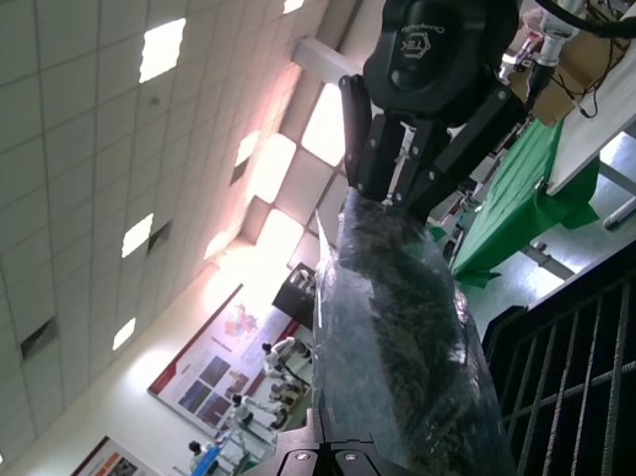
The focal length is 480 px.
I need to know which of the spot at <252, 200> and the spot at <93, 185> is farther from the camera.
(1) the spot at <93, 185> (2) the spot at <252, 200>
Answer: 2
In terms of distance from the camera, by what margin does the spot at <305, 153> exceed the spot at <120, 139>?
(1) 13.6 feet (2) 6.3 feet
Answer: 1
So how far away from us is the spot at <244, 458> in this picture?
(1) 11.8 feet (2) 21.8 feet
Answer: 2
